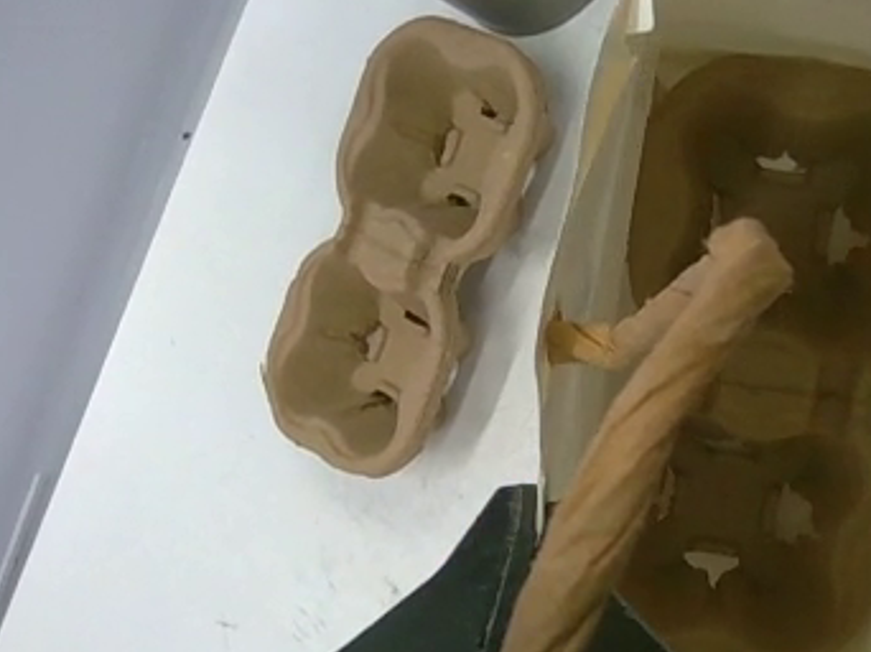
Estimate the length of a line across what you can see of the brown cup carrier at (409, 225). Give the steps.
Real span ≈ 21.2 cm
Edges: (318, 454), (486, 33)
Apparent span = √((486 − 318)² + (454 − 33)²) = 453 px
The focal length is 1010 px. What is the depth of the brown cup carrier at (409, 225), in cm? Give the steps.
Depth = focal length × real span / apparent span = 1010 × 21.2 / 453 = 47.3 cm
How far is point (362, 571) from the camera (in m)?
0.543
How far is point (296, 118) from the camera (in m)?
0.579
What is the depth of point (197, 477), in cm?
61.5
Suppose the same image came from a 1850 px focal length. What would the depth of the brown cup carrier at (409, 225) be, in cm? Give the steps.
Depth = focal length × real span / apparent span = 1850 × 21.2 / 453 = 86.6 cm
